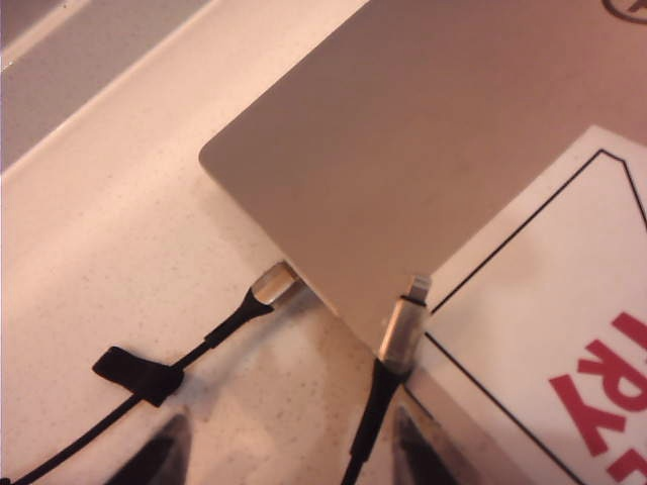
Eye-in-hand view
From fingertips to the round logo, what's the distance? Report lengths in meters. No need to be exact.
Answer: 0.18
